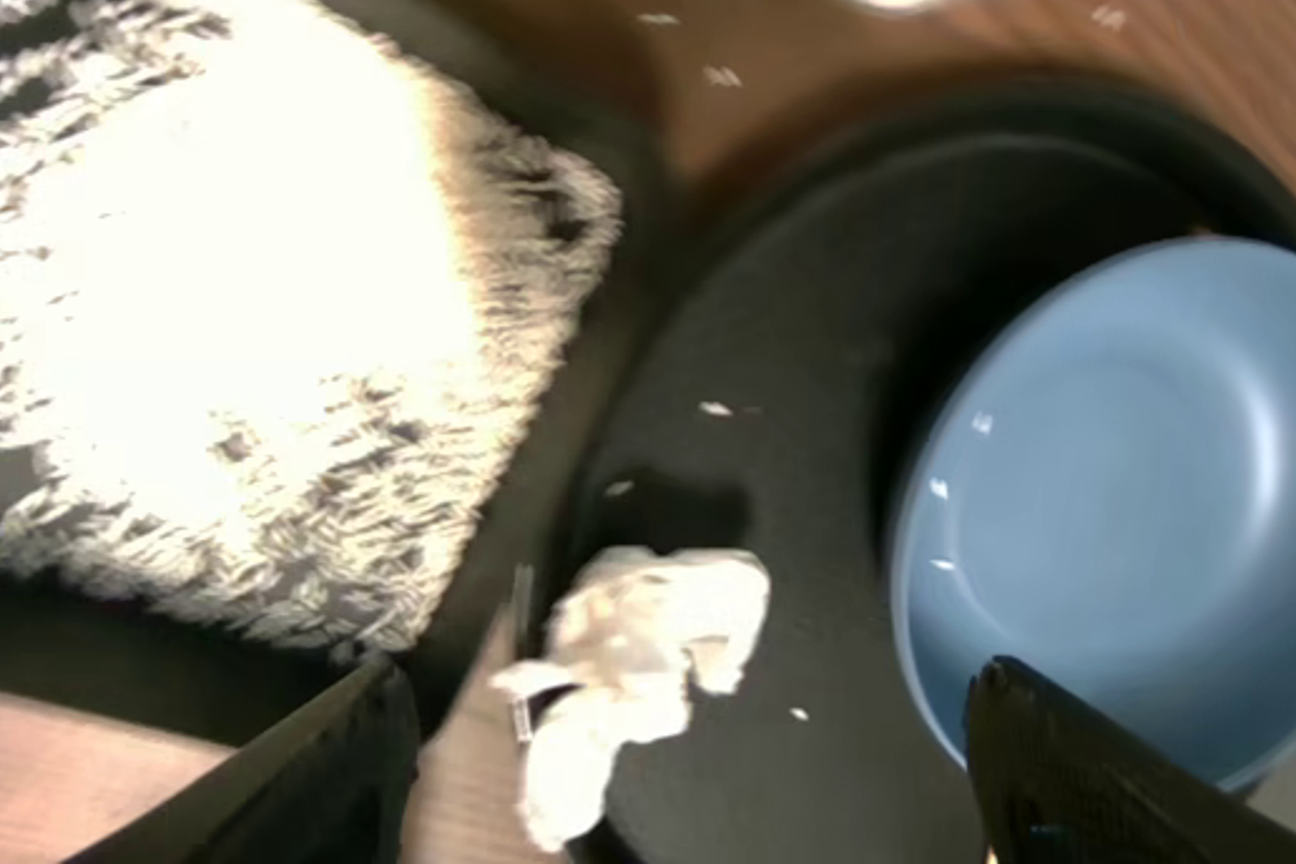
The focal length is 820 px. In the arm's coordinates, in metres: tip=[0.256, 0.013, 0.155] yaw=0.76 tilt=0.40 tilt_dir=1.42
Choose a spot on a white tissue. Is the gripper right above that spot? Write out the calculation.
White tissue: pixel (656, 616)
Going straight down, the gripper lands at: (516, 416)
Offset right in the image ≈ 0.035 m
Offset up in the image ≈ -0.056 m
Image right, in the arm's axes = (cos(yaw), sin(yaw)) = (cos(0.76), sin(0.76)) = (0.725, 0.689)
Image up, in the arm's axes = (-sin(yaw), cos(yaw)) = (-0.689, 0.725)
Move = offset right × image right + offset up × image up = 0.035 × (0.725, 0.689) + (-0.056) × (-0.689, 0.725) = (0.064, -0.016) m
Target = tip + move = (0.256, 0.013) + (0.064, -0.016) = (0.320, -0.003) m
Length of the move = √(0.064² + (-0.016)²) = 0.066 m
Lined up (within 0.02 m)? 0.066 ≥ 0.02, so no
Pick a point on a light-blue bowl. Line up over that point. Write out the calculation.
Light-blue bowl: pixel (1159, 526)
Going straight down, the gripper lands at: (516, 416)
Offset right in the image ≈ 0.258 m
Offset up in the image ≈ -0.060 m
Image right, in the arm's axes = (cos(yaw), sin(yaw)) = (cos(0.76), sin(0.76)) = (0.725, 0.689)
Image up, in the arm's axes = (-sin(yaw), cos(yaw)) = (-0.689, 0.725)
Move = offset right × image right + offset up × image up = 0.258 × (0.725, 0.689) + (-0.060) × (-0.689, 0.725) = (0.228, 0.134) m
Target = tip + move = (0.256, 0.013) + (0.228, 0.134) = (0.484, 0.147) m
Length of the move = √(0.228² + 0.134²) = 0.264 m
Lined up before moving (within 0.02 m)? 0.264 ≥ 0.02, so no
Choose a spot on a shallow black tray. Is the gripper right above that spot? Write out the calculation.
Shallow black tray: pixel (980, 194)
Going straight down, the gripper lands at: (516, 416)
Offset right in the image ≈ 0.158 m
Offset up in the image ≈ 0.069 m
Image right, in the arm's axes = (cos(yaw), sin(yaw)) = (cos(0.76), sin(0.76)) = (0.725, 0.689)
Image up, in the arm's axes = (-sin(yaw), cos(yaw)) = (-0.689, 0.725)
Move = offset right × image right + offset up × image up = 0.158 × (0.725, 0.689) + 0.069 × (-0.689, 0.725) = (0.067, 0.159) m
Target = tip + move = (0.256, 0.013) + (0.067, 0.159) = (0.323, 0.172) m
Length of the move = √(0.067² + 0.159²) = 0.173 m
Lined up (within 0.02 m)? 0.173 ≥ 0.02, so no
